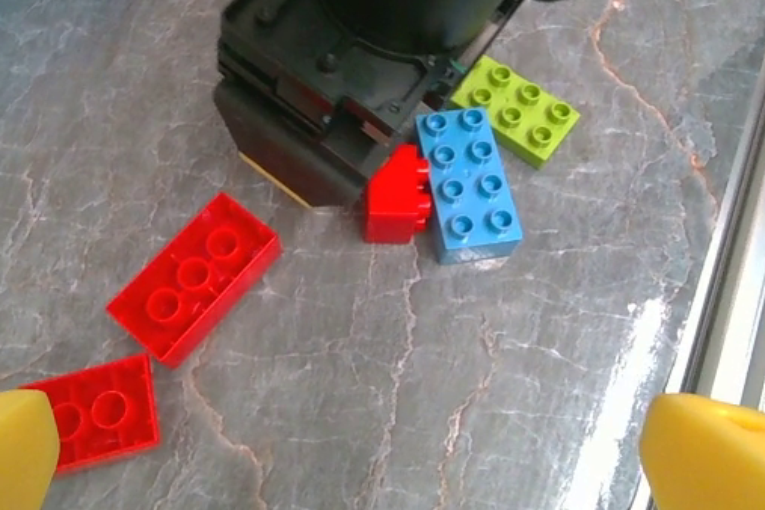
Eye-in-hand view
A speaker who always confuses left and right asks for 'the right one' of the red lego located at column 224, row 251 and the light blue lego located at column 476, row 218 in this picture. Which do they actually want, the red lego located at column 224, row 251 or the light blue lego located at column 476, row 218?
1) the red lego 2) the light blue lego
1
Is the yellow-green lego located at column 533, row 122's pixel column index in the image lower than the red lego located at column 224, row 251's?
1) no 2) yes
1
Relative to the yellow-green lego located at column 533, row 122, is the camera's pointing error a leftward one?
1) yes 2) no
1
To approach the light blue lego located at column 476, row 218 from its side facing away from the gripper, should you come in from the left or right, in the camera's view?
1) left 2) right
2
